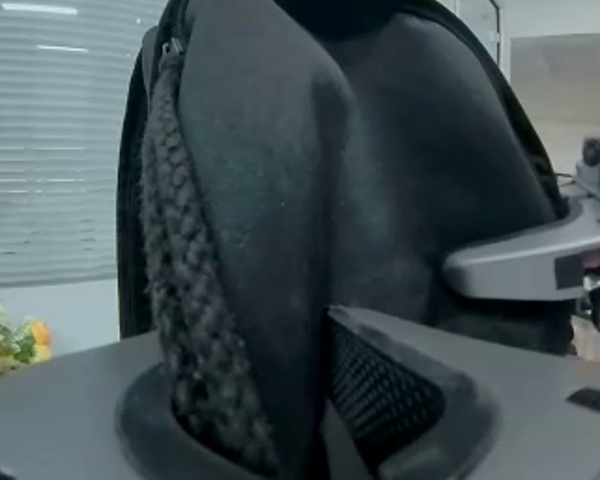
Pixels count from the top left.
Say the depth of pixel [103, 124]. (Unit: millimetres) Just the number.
480
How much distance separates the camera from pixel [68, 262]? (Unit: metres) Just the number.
0.532
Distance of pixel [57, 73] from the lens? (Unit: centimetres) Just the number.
38.5
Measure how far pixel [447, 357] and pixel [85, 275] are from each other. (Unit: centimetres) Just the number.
71.9
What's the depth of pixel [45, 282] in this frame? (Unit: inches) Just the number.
20.1
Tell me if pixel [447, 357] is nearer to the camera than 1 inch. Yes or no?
No.
